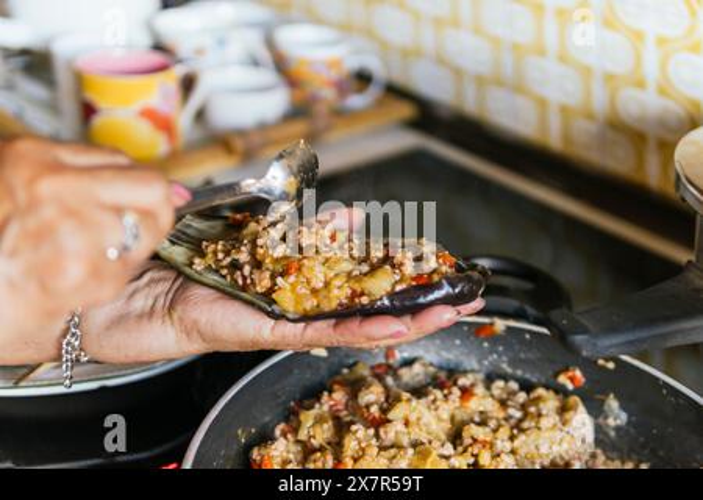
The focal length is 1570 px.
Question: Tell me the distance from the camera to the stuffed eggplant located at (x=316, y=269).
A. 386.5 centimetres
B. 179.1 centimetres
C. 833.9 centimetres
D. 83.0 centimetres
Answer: D

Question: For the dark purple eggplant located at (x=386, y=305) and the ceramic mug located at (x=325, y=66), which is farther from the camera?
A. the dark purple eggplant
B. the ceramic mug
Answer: B

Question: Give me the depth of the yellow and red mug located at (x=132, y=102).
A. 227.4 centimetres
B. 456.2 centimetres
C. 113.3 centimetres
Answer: C

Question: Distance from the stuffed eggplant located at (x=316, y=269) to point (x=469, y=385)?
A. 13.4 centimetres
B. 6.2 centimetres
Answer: A

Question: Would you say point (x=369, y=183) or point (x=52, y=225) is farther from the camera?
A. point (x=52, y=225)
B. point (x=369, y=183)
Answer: B

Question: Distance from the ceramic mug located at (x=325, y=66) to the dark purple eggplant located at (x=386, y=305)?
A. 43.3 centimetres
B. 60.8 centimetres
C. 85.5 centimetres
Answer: A

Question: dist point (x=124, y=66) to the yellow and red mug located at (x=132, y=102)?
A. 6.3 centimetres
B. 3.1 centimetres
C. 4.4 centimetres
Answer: C

